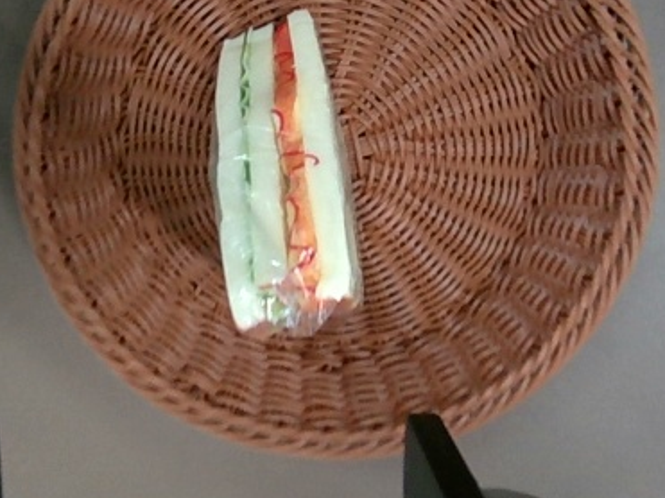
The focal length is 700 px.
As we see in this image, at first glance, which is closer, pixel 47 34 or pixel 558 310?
pixel 47 34

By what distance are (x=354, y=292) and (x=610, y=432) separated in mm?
225

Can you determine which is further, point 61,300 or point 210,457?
point 210,457

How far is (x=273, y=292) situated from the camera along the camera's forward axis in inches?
10.17

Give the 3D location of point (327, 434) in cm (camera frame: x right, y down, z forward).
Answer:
(-0.3, 9.1, 34.9)

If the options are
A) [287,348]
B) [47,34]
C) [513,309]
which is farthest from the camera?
[287,348]

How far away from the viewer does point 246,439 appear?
1.150 ft

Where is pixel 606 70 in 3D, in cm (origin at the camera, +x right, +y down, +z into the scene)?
(12.1, -7.9, 30.9)

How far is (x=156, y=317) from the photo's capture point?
14.25 inches

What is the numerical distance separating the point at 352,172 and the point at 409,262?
57mm

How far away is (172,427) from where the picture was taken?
41.3cm

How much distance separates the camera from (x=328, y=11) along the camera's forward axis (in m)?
0.334

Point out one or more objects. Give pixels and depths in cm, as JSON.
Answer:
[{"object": "round reddish-brown wicker basket", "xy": [502, 45], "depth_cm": 34.0}]

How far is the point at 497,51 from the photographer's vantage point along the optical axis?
34.1cm

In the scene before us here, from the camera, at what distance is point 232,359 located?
372 millimetres

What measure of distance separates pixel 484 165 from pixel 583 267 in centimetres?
6.8

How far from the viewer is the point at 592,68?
0.315 m

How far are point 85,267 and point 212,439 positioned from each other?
0.138 m
